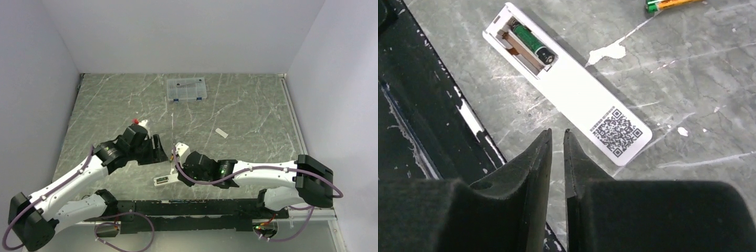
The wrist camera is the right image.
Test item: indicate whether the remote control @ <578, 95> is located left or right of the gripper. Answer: right
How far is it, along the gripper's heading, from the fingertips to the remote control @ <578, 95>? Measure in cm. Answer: 4.8
